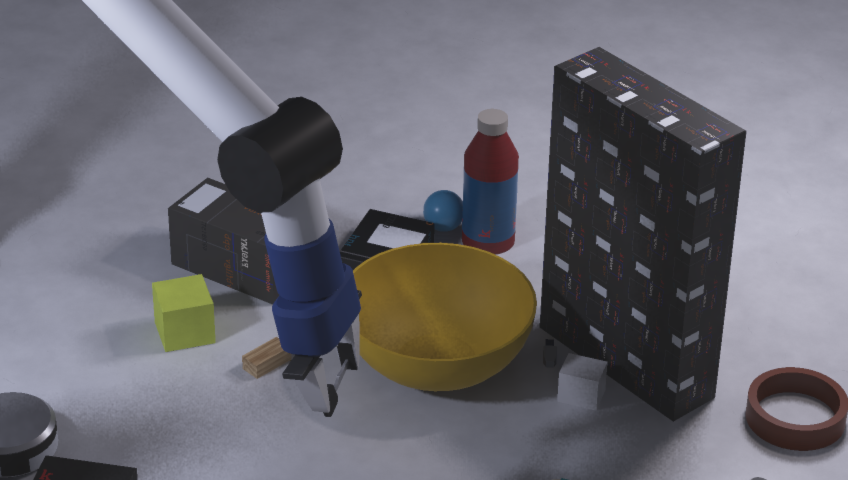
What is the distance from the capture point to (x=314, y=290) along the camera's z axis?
5.721ft

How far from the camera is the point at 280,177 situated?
1665mm

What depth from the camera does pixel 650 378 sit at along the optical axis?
2.00 metres

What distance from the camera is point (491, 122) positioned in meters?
2.13

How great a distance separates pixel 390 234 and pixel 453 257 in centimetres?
10.8

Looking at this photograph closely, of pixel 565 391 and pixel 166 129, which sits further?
pixel 166 129

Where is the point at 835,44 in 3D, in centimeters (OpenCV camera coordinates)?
(48.7, -23.2, 256.7)

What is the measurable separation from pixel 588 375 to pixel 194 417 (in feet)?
1.20

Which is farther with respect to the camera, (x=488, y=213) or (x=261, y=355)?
(x=488, y=213)

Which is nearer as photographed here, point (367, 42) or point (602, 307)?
point (602, 307)

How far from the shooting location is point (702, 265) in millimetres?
1904

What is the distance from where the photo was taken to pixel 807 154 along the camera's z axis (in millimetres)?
2369

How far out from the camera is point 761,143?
2386 millimetres

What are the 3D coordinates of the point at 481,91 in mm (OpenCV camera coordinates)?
(65, -169, 2468)

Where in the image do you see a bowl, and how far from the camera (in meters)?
[442, 314], 2.102 meters

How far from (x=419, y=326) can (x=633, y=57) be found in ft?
1.93

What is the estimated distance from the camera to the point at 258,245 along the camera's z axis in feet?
6.89

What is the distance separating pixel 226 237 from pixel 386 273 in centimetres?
16.3
